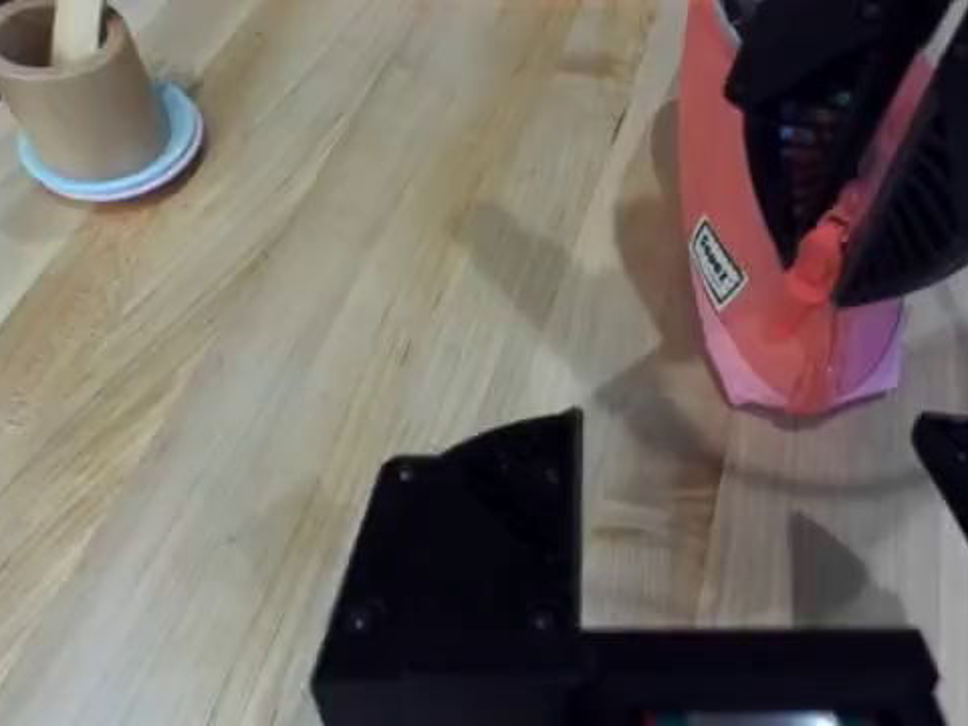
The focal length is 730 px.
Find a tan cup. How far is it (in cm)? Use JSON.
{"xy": [87, 109], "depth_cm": 31.7}
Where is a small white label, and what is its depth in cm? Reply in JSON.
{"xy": [722, 275], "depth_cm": 30.7}
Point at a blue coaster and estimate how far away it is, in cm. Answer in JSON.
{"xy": [128, 188], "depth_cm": 34.5}
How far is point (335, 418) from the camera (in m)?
0.309
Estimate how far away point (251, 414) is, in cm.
30.8
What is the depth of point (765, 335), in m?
0.296
